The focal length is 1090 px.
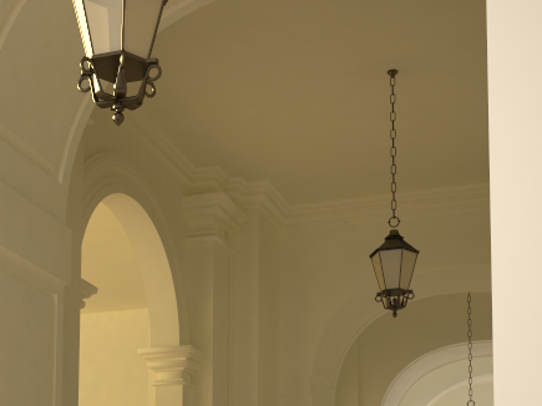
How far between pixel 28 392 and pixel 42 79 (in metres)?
2.15

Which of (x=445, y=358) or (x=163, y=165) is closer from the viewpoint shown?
(x=163, y=165)

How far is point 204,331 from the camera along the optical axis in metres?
13.4

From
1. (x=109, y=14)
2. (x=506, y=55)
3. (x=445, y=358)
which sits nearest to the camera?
(x=506, y=55)

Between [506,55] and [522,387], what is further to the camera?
[506,55]

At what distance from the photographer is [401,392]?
65.0 feet

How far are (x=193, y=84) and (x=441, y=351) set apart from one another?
890cm

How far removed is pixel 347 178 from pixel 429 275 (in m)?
1.83

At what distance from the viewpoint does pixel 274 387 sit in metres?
14.5

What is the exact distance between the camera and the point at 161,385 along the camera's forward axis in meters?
13.0

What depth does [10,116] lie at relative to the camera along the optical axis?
756cm

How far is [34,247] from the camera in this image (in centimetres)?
765

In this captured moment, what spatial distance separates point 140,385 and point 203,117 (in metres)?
8.80

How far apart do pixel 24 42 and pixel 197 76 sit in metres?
4.39

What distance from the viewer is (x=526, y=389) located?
1.08m

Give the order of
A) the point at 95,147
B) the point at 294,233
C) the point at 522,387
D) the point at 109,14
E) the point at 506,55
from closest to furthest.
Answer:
1. the point at 522,387
2. the point at 506,55
3. the point at 109,14
4. the point at 95,147
5. the point at 294,233

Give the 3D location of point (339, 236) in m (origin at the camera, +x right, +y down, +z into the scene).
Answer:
(0.93, 0.45, 15.24)

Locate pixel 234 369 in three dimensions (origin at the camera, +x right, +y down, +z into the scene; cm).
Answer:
(-45, 208, 1394)

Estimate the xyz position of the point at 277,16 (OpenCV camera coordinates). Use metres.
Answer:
(0.04, -1.65, 10.79)

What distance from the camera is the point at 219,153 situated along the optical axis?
45.0 feet

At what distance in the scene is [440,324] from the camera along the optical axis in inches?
748

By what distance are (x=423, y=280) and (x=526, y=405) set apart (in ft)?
47.1

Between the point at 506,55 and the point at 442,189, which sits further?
the point at 442,189
